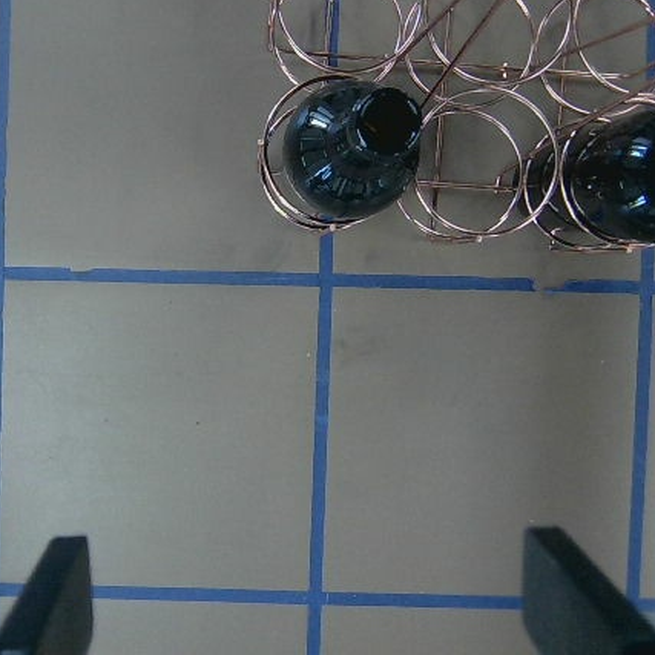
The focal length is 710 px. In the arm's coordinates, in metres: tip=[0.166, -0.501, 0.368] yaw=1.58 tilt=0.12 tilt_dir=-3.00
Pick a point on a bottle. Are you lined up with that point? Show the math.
Bottle: at (353, 134)
Going straight down, the gripper lands at: (275, 379)
Gap right in the image ≈ 0.028 m
Gap up in the image ≈ 0.121 m
Image right, in the arm's axes = (cos(yaw), sin(yaw)) = (cos(1.58), sin(1.58)) = (-0.009, 1.000)
Image up, in the arm's axes = (-sin(yaw), cos(yaw)) = (-1.000, -0.009)
Move = gap right × image right + gap up × image up = 0.028 × (-0.009, 1.000) + 0.121 × (-1.000, -0.009) = (-0.121, 0.027) m
Goal = tip + move = (0.166, -0.501) + (-0.121, 0.027) = (0.045, -0.474) m
Distance to move = √((-0.121)² + 0.027²) = 0.124 m
Lined up (within 0.02 m)? 0.124 ≥ 0.02, so no
